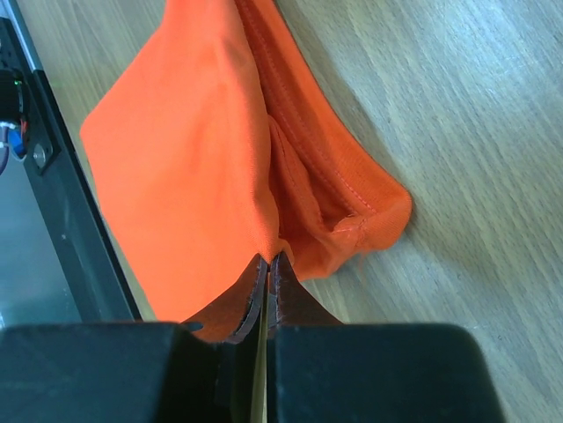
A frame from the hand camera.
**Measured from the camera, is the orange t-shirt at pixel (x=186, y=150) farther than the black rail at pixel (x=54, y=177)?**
no

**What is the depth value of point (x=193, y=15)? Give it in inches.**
Around 8.2 in.

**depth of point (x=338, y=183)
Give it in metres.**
It's roughly 0.192 m from the lens.

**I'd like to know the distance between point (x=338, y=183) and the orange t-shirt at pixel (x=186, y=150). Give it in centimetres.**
Roughly 10.4 cm in a straight line.

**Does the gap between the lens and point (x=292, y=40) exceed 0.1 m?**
yes

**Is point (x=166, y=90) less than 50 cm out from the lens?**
yes

